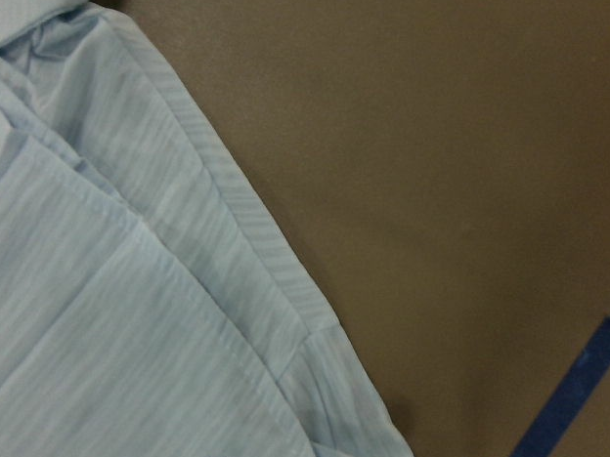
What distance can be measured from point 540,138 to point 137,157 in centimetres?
14.9

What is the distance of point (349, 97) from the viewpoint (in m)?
0.170

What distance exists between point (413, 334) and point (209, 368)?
73mm

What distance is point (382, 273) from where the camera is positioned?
162 millimetres

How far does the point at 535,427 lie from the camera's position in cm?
15.1

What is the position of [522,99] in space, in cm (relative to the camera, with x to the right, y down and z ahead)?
(7.8, -4.7, 16.3)

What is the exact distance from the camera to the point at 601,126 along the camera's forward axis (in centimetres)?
15.8

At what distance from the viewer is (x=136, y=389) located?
0.163 m

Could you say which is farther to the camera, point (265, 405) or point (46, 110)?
point (46, 110)

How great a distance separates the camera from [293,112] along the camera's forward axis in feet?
0.563

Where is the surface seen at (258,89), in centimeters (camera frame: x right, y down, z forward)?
(-1.8, -5.4, 17.4)

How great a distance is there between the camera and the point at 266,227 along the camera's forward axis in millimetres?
165

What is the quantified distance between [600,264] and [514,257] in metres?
0.028

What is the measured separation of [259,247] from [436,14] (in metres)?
0.110

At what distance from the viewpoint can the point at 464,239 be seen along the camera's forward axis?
160 millimetres

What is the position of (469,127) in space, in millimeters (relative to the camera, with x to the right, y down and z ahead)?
(60, -37, 164)

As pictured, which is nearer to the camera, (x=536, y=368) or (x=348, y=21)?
(x=536, y=368)

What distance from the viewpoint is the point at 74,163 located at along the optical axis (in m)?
0.172

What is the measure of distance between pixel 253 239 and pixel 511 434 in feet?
0.363

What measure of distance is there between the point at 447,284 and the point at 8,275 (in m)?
0.164
